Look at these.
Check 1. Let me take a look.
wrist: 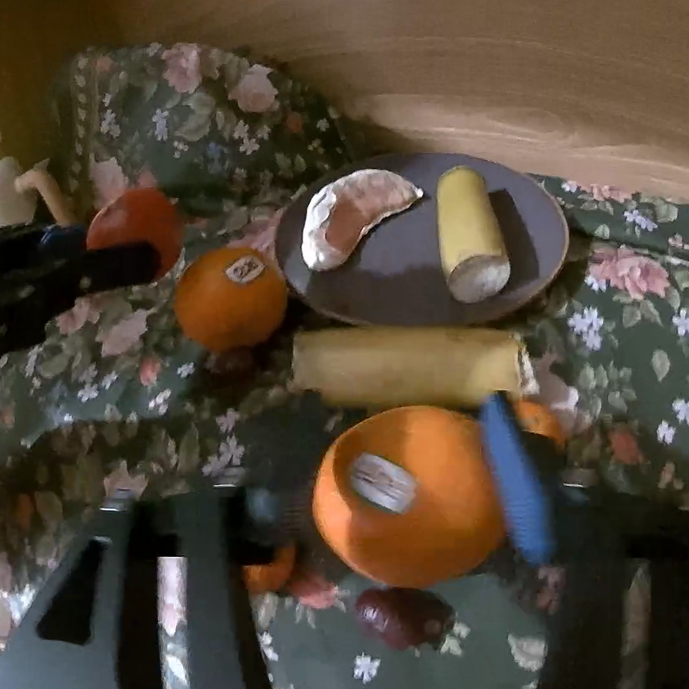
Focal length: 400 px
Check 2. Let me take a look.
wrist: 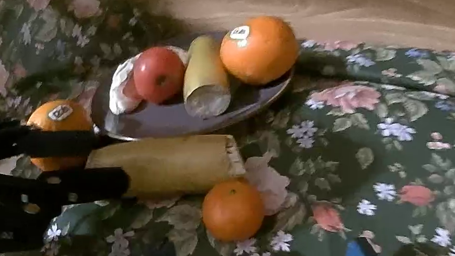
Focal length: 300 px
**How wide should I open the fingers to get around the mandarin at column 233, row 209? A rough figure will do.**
3 centimetres

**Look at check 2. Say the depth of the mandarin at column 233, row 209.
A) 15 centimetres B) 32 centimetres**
A

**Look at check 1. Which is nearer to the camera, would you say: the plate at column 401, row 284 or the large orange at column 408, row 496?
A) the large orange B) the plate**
A

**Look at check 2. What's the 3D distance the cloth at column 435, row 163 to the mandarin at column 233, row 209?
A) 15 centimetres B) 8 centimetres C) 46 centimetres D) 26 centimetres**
A

